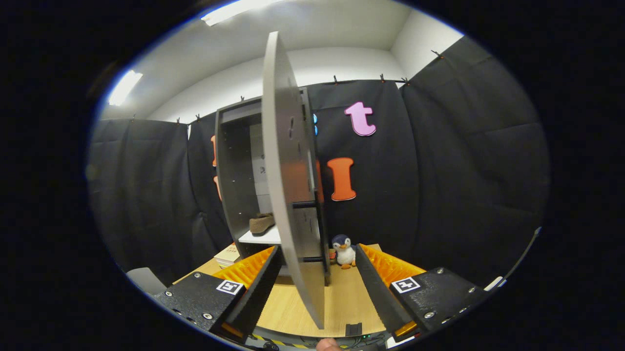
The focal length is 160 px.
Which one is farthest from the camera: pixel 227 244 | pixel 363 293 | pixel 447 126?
pixel 227 244

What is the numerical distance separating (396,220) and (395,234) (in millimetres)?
113

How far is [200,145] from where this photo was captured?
107.0 centimetres

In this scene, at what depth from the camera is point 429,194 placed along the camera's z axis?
82.3 centimetres

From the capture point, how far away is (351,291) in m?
0.488

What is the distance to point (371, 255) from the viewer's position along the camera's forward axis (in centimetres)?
12.4

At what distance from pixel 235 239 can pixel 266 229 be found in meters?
0.157

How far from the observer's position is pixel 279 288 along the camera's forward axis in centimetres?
55.4

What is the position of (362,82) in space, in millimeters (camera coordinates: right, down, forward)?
(316, -806, 884)

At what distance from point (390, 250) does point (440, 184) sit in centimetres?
59.3

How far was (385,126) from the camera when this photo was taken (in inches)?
34.76

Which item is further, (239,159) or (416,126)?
(416,126)

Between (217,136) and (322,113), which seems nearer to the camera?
(217,136)

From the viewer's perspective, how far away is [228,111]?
521mm

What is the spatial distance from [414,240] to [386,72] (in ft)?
4.825

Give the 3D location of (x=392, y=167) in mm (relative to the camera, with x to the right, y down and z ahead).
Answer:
(456, -97, 888)

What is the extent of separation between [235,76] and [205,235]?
1.736 meters

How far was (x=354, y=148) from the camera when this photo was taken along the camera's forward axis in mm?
919

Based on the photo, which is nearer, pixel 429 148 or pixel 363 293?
pixel 363 293

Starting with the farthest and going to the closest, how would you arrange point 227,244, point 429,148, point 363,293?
point 227,244
point 429,148
point 363,293

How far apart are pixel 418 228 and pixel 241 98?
1.747 metres

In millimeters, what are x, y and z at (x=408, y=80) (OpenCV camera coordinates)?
(665, -848, 779)

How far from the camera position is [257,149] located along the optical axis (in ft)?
2.616
